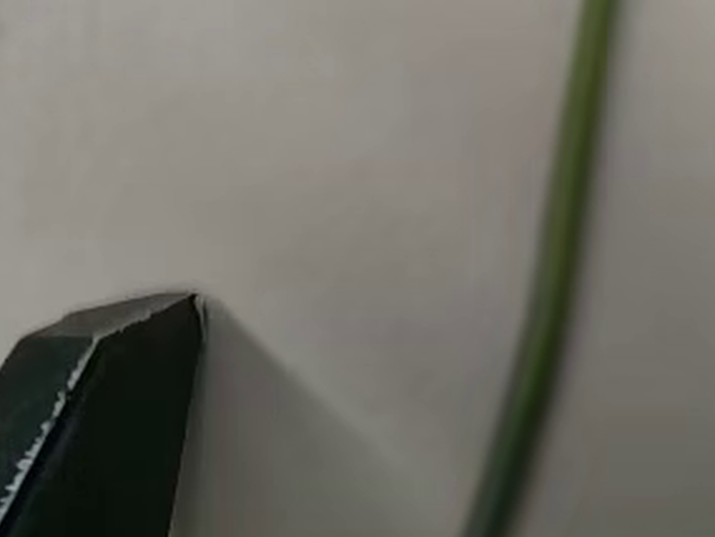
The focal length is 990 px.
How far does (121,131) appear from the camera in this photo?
11.1cm

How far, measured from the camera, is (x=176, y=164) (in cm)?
10.9

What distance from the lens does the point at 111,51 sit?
11.4 centimetres

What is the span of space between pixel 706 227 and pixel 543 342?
0.021 m

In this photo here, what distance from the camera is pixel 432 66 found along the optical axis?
10.8 centimetres

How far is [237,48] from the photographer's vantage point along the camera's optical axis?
0.367 ft

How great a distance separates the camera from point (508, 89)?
0.350 feet

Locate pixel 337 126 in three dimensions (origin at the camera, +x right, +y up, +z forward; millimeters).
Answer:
(-2, 15, 108)

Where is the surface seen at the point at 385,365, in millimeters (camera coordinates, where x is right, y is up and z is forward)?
(3, -10, 100)

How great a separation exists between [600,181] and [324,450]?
0.040 meters

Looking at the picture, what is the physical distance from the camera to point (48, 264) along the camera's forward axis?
108 millimetres

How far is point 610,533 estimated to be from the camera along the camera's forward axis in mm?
94

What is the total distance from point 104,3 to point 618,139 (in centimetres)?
6.0

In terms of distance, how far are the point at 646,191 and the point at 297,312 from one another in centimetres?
3.9

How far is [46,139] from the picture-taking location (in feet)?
0.367

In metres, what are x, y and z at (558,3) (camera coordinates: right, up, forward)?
(0.022, 0.029, 0.109)

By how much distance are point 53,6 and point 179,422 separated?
56mm

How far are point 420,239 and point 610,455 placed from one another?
0.096 feet
